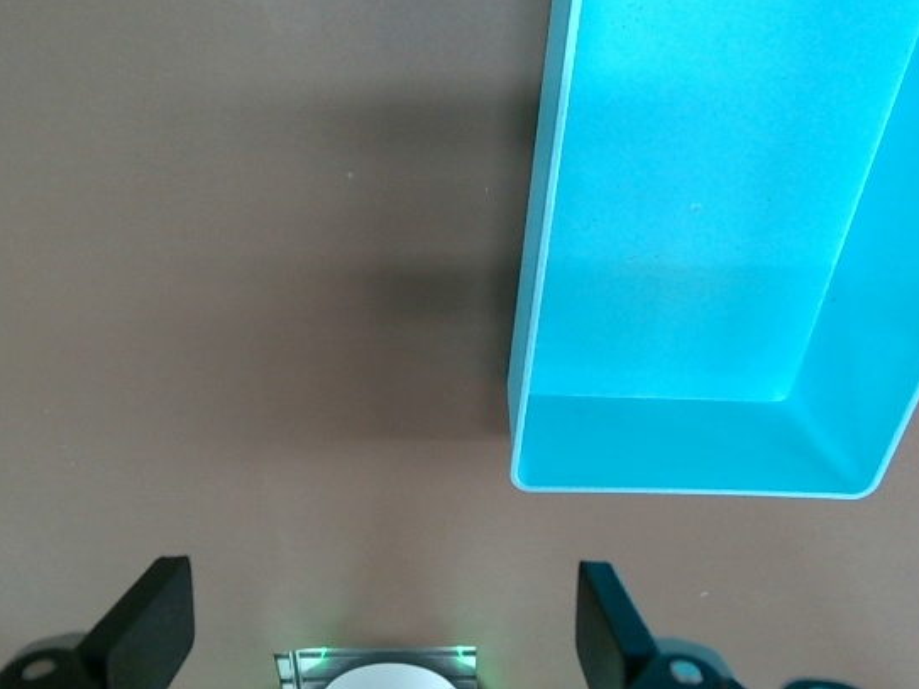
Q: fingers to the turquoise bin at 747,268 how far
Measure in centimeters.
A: approx. 38 cm
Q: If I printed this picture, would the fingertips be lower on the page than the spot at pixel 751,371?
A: yes
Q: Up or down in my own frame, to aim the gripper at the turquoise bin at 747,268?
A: up
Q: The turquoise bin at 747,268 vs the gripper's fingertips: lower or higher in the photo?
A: higher
